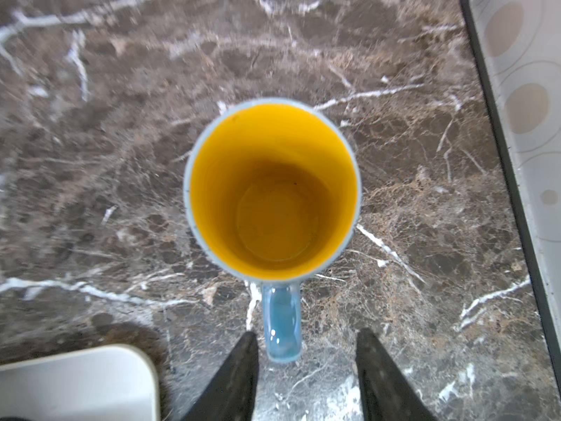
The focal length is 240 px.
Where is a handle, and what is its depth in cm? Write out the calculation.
Location: (281, 297)
Edge pixels: (280, 284), (282, 362)
Size in the image = √((282 - 280)² + (362 - 284)²) = 78 px
Real size ≈ 3.9 cm
Distance from the camera = focal length × real size / size in the image = 240 × 3.9 / 78 = 12.0 cm
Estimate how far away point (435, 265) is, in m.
0.236
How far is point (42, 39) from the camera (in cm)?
22.4
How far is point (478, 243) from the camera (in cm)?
24.6
